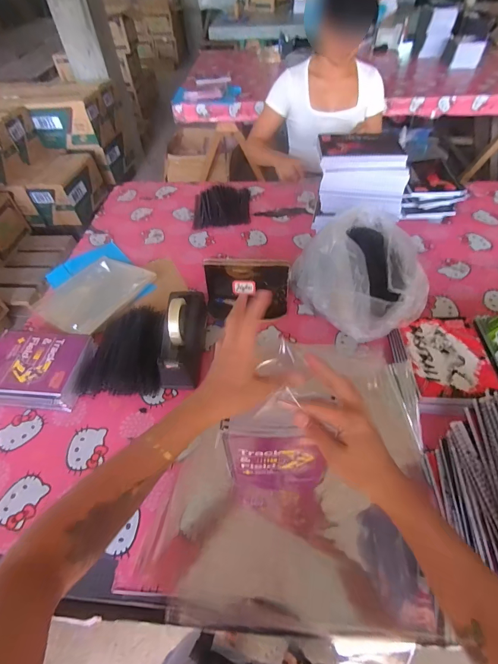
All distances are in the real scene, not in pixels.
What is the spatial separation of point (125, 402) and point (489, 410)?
0.628 m

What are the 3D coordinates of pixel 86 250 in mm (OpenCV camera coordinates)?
(-503, -251, 1041)

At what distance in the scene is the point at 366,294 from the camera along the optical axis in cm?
71.6

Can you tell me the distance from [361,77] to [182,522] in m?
1.479

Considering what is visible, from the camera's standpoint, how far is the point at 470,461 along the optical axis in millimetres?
467

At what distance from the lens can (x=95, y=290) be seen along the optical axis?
91.0 centimetres

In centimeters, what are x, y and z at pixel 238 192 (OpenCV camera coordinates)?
(-3.9, -49.7, 119.5)

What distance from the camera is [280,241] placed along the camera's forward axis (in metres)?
1.034

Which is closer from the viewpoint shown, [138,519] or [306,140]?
[138,519]

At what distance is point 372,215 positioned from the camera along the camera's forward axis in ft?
2.588

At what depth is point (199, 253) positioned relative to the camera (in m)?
1.014

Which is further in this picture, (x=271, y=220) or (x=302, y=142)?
(x=302, y=142)

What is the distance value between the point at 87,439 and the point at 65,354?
7.35 inches

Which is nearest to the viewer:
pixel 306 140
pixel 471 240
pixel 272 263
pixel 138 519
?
pixel 138 519

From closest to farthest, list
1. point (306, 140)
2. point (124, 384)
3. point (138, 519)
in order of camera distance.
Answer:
1. point (138, 519)
2. point (124, 384)
3. point (306, 140)

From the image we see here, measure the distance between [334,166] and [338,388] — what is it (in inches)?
25.54

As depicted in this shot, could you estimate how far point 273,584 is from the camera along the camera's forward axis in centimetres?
82.2

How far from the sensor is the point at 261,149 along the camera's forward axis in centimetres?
136.4

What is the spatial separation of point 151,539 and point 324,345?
0.504 metres

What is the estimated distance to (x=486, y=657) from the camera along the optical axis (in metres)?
0.285

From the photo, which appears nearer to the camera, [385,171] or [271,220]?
[385,171]

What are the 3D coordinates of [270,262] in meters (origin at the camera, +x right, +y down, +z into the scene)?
(0.049, -0.160, 0.776)

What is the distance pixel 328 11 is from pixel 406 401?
122.9 centimetres
